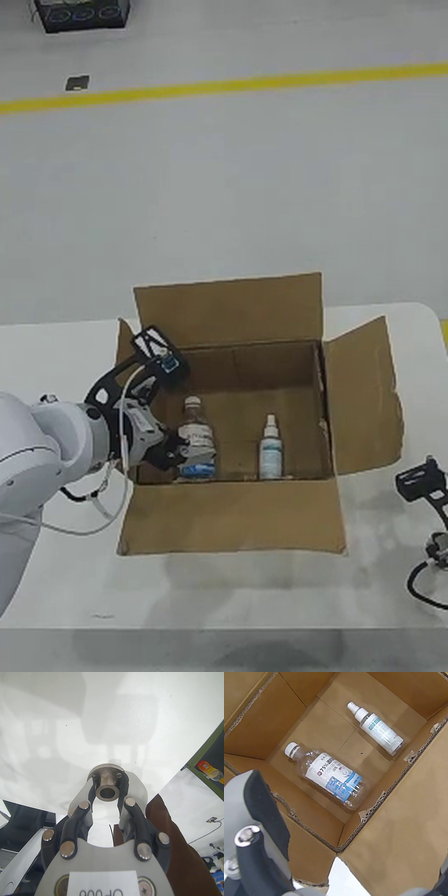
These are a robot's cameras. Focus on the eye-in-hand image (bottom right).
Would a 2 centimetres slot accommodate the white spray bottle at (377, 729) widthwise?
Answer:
no
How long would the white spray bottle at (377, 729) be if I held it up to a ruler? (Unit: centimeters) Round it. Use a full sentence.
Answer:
At its longest, the white spray bottle at (377, 729) measures roughly 14 centimetres.
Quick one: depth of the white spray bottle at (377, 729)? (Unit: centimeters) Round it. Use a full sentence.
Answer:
The depth of the white spray bottle at (377, 729) is 39 centimetres.
